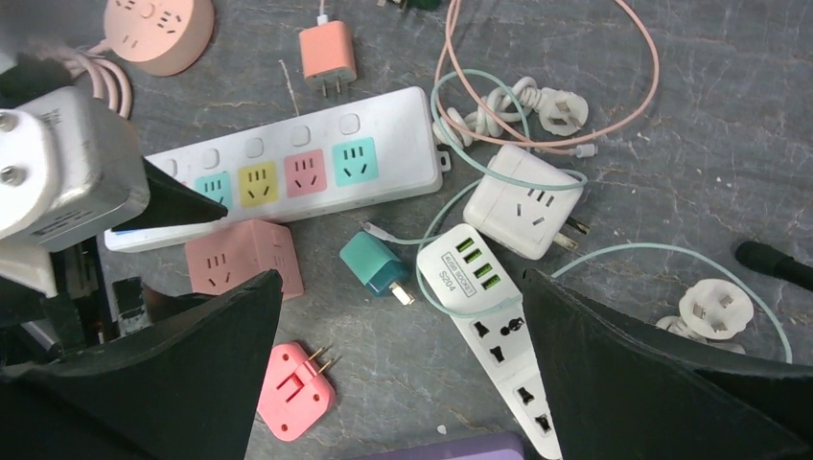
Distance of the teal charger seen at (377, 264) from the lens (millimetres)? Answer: Depth: 292 millimetres.
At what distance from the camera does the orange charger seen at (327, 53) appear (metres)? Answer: It's 0.338 metres away.
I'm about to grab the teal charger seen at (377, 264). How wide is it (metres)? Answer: Around 0.030 metres, I'd say.
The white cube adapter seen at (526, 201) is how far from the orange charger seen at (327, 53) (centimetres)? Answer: About 20.5 centimetres apart.
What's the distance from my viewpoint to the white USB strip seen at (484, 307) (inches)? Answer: Maybe 11.0 inches.
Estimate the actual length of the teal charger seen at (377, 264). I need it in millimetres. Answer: Around 63 millimetres, longest side.
